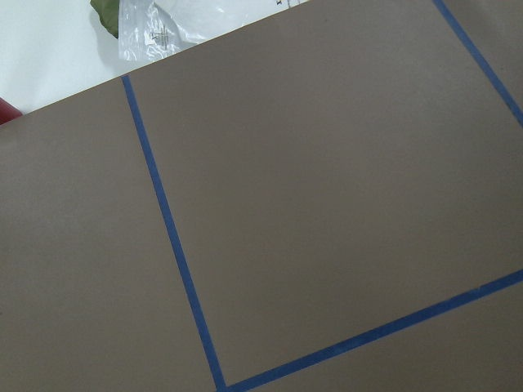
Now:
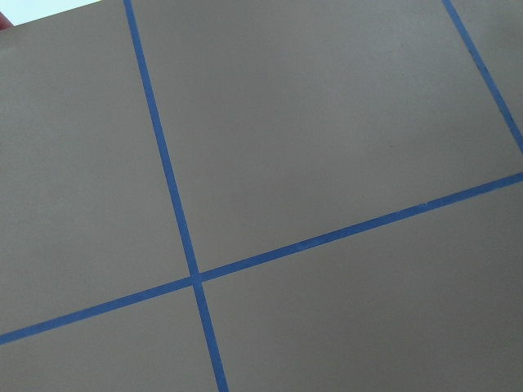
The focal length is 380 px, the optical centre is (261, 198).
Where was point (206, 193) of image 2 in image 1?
[226, 292]
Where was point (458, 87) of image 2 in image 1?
[498, 146]
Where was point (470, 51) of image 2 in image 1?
[507, 101]
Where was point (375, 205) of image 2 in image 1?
[419, 294]
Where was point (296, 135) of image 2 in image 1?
[320, 216]
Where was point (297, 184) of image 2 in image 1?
[326, 275]
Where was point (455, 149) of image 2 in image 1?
[504, 220]
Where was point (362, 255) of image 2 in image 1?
[410, 355]
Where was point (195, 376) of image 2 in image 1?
out of view
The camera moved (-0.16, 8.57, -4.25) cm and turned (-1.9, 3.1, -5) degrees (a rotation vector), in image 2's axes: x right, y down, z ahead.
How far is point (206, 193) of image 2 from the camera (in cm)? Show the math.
Same point in image 1: (226, 292)
Lens distortion: small
With the camera's turn undone = (226, 292) rotated by (1.9, -3.1, 5) degrees = (198, 275)
Parallax in y = 275 − 193 = 82 px
Pixels from centre = 275 − 198 = 77 px
Depth = (focal length × move down − pixels from centre × move ahead) / parallax = (380 × 8.57 − 77 × (-4.25)) / 82 = (3256.6 − (-327.25)) / 82 = 3583.85 / 82 = 43.7 cm
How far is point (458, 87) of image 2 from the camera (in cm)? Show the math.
Same point in image 1: (498, 146)
Lens distortion: small
With the camera's turn undone = (498, 146) rotated by (1.9, -3.1, 5) degrees = (475, 154)
Parallax in y = 154 − 87 = 67 px
Pixels from centre = 154 − 198 = -44 px
Depth = (focal length × move down − pixels from centre × move ahead) / parallax = (380 × 8.57 − (-44) × (-4.25)) / 67 = (3256.6 − 187) / 67 = 3069.6 / 67 = 45.8 cm
